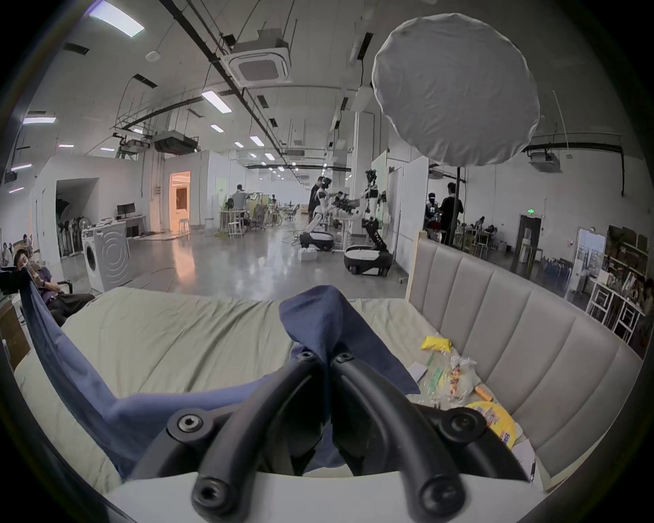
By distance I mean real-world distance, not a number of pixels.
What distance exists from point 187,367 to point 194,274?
104.56 inches

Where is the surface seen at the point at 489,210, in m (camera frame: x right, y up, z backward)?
(6.048, 1.919, -5.372)

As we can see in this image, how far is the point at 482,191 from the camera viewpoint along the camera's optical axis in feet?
18.571

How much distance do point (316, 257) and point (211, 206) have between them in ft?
16.177

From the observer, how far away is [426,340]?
0.648m

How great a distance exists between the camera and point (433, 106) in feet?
2.052

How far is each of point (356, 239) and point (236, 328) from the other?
4495 mm

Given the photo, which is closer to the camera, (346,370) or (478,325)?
(346,370)

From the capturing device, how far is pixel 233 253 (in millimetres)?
3713

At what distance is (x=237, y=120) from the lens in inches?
205.88

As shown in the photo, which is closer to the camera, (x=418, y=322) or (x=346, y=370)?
(x=346, y=370)

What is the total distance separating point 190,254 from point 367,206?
3678 millimetres

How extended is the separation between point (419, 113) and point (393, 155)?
259.47 inches

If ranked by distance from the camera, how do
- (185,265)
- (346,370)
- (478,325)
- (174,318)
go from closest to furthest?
(346,370) → (478,325) → (174,318) → (185,265)

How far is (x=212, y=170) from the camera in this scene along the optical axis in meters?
5.640

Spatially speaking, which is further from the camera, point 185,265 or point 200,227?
point 200,227

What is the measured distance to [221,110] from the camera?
3.353 meters

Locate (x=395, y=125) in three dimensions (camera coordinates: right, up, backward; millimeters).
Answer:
(357, 717, -811)

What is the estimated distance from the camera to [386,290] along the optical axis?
232.8 centimetres

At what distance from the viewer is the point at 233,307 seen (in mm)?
856

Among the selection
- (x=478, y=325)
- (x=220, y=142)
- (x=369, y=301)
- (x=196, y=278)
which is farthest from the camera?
(x=220, y=142)

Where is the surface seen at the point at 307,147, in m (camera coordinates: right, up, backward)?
(-0.768, 4.505, -6.794)

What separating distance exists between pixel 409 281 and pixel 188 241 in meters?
5.627
